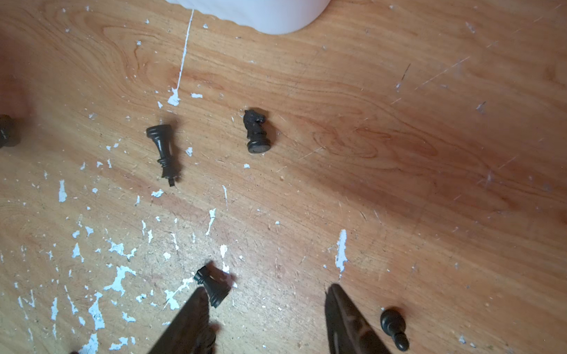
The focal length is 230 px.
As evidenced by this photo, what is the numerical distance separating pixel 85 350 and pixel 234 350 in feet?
0.48

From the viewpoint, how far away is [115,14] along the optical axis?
196 millimetres

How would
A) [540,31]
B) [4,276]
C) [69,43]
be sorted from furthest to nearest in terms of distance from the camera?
1. [4,276]
2. [69,43]
3. [540,31]

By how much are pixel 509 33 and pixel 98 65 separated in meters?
0.32

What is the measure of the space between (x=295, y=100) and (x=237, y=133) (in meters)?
0.05

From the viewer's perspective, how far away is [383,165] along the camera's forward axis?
171 millimetres

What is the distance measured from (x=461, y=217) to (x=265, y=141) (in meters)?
0.14

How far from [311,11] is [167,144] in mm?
140

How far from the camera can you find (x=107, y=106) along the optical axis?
200mm

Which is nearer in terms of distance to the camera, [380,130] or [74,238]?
[380,130]

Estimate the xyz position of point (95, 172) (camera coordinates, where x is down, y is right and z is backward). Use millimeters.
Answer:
(-4, -173, -204)

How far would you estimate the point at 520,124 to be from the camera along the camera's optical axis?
159 mm

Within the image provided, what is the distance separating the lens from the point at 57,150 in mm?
209

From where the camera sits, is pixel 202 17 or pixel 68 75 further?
pixel 68 75

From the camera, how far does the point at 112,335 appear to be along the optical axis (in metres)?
0.21

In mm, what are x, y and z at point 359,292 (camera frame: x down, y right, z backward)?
(77, 54, -177)

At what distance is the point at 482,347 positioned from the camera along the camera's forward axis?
0.550 feet

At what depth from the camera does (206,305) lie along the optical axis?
3.68 inches

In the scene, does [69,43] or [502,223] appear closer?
[502,223]

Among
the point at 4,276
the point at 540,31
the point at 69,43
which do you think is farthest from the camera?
the point at 4,276

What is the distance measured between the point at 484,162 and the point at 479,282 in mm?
74

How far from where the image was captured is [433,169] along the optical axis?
16.7 cm

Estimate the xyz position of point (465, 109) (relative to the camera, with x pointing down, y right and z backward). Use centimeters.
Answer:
(-4.3, 12.1, -16.2)
